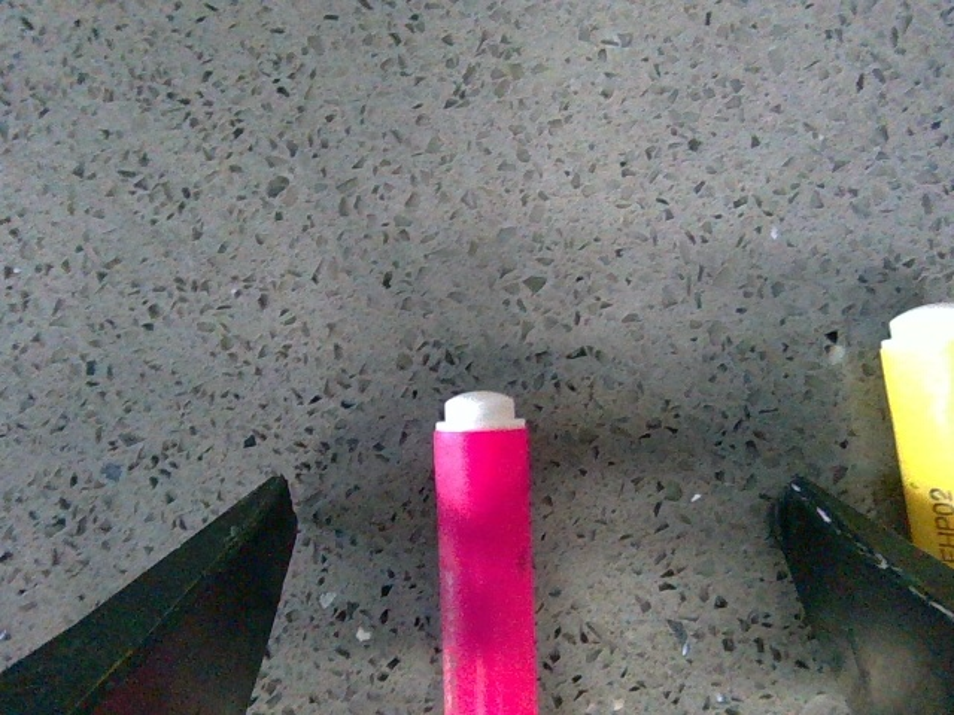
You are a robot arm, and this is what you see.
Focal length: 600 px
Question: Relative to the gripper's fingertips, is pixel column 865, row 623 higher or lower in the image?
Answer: lower

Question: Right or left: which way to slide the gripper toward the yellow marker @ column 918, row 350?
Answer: right

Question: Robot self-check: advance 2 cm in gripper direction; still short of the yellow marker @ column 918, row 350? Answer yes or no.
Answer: no

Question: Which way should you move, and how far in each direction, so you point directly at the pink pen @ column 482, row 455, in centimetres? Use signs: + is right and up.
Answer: -0.7, 1.4

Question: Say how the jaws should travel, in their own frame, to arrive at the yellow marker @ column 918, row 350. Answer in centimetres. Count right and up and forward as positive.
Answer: 6.3, 2.5, 0.7

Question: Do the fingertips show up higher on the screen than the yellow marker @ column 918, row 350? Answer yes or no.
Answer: no

